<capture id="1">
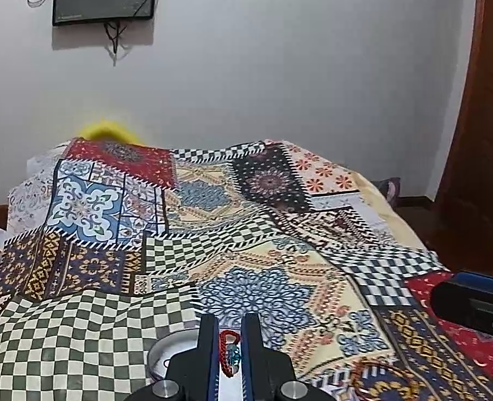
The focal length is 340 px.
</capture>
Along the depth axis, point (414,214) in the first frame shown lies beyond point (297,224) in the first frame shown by 1.54 metres.
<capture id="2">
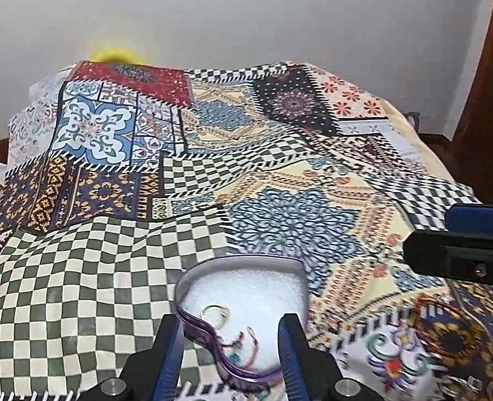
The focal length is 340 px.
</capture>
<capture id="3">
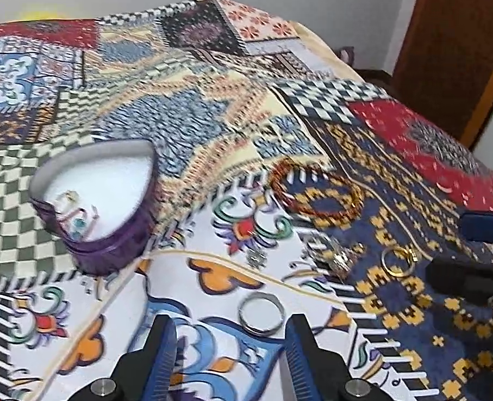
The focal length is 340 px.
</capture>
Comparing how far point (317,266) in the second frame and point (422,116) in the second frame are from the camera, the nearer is point (317,266) in the second frame.
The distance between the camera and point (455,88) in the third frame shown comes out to 1.57 metres.
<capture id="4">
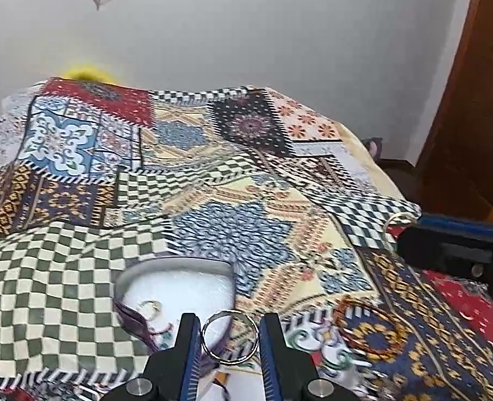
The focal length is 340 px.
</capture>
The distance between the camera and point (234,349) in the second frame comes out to 0.20 metres.
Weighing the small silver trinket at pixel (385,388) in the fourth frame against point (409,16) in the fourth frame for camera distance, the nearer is the small silver trinket at pixel (385,388) in the fourth frame.
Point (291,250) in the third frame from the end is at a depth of 0.30 metres.
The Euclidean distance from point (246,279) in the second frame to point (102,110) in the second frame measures 0.38 metres.
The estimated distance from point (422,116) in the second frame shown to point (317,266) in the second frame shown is 2.04 metres.
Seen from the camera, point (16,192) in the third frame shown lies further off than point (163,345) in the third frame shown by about 0.14 metres.
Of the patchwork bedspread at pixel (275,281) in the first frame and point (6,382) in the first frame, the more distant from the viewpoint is the patchwork bedspread at pixel (275,281) in the first frame.
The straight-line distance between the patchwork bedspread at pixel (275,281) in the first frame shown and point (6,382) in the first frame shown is 0.31 metres.
